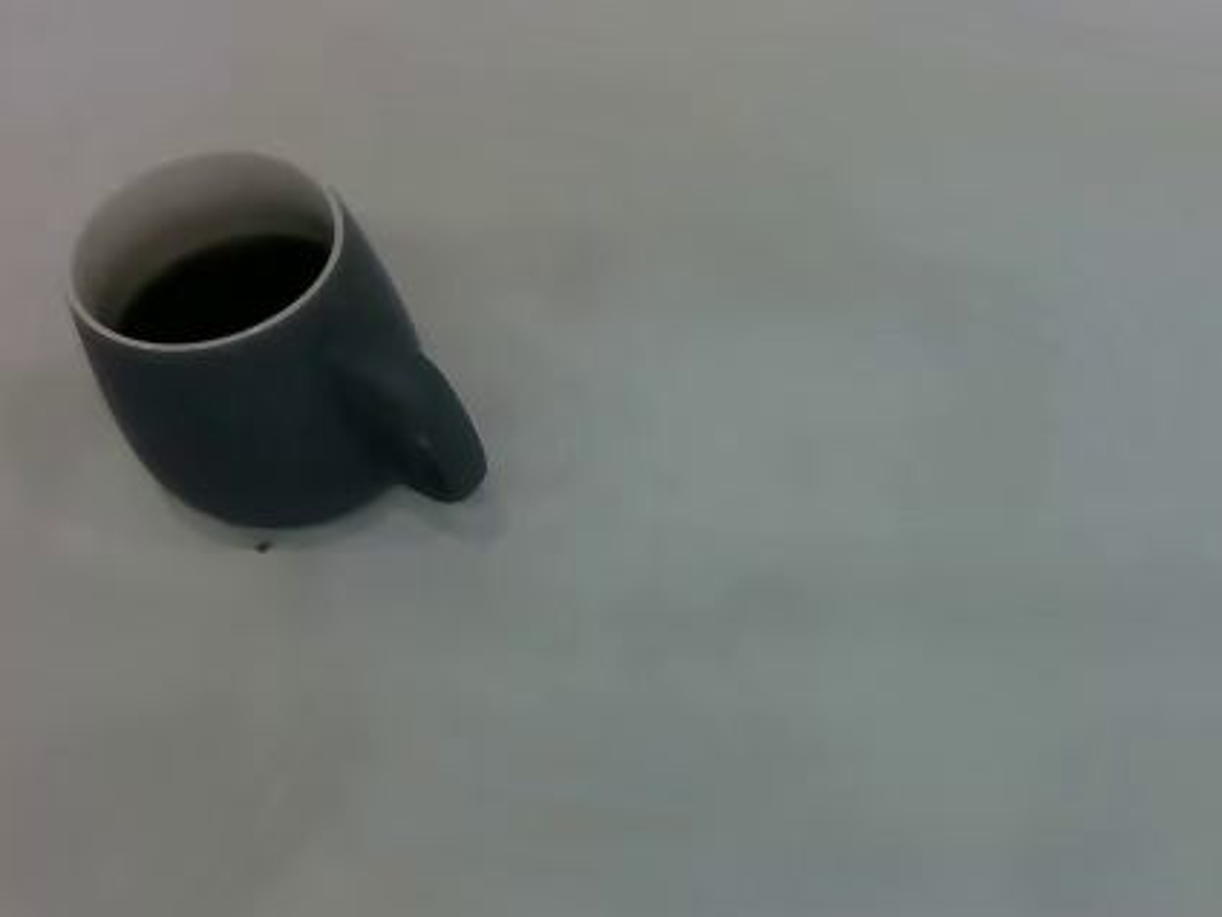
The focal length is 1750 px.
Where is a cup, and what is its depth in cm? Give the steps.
Pixel: (252, 344)
Opposite edges: (126, 438), (391, 285)
Span in pixels = √((391 − 126)² + (438 − 285)²) = 306 px
Actual span ≈ 9.5 cm
Depth = focal length × actual span ÷ span in pixels = 1750 × 9.5 ÷ 306 = 54.3 cm
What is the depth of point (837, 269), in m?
0.623
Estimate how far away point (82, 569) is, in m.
0.563
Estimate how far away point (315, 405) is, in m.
0.527
